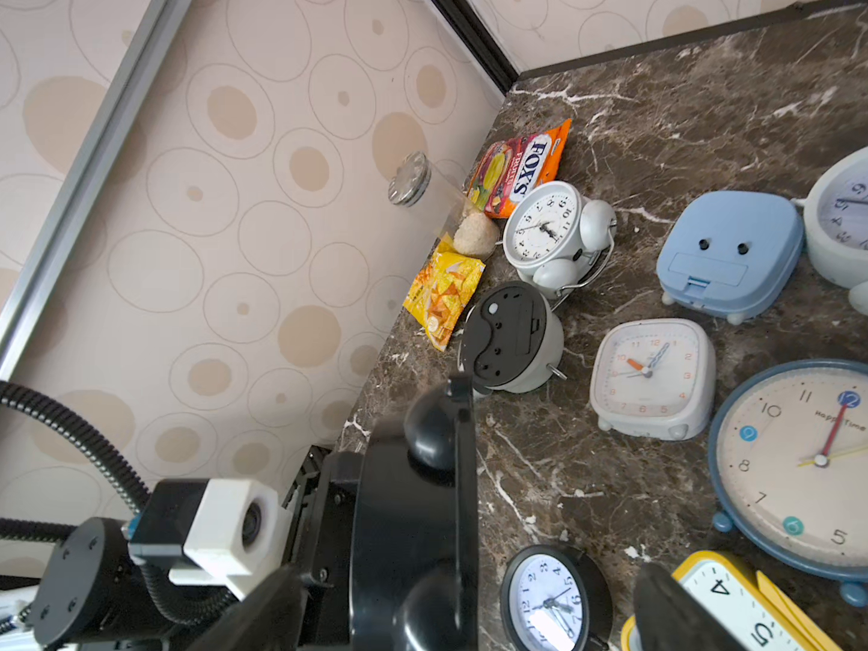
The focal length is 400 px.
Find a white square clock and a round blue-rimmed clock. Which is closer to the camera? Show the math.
White square clock: at (654, 374), depth: about 33.7 cm
Round blue-rimmed clock: at (842, 461), depth: about 24.6 cm
Depths: 24.6 < 33.7
Closer to the camera: round blue-rimmed clock
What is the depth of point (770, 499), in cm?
26.4
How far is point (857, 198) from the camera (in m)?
0.281
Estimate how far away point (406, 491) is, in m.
0.139
